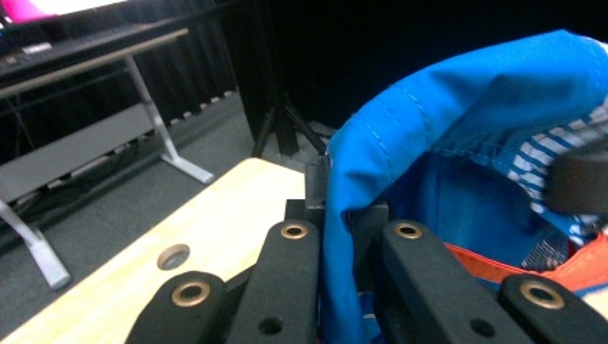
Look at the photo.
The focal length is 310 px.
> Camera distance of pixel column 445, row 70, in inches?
about 3.3 inches
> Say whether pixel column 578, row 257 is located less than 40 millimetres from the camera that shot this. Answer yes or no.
no
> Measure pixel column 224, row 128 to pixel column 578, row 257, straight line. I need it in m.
about 2.162 metres
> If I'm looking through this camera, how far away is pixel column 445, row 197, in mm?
about 112 millimetres
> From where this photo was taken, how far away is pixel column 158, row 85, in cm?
about 209.0 centimetres
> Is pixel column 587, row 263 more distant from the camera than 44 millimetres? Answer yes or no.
yes
